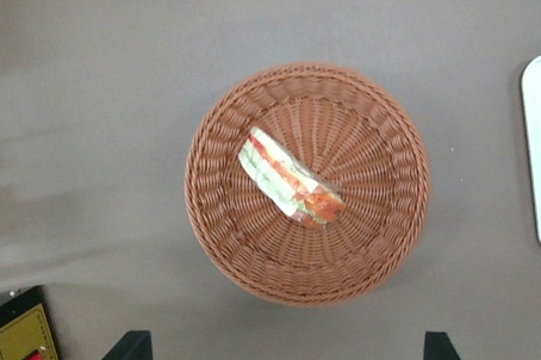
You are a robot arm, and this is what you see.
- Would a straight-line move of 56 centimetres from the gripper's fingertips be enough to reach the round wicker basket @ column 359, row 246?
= Yes.
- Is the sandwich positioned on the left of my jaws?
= Yes.
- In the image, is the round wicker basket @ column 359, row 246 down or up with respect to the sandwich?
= down
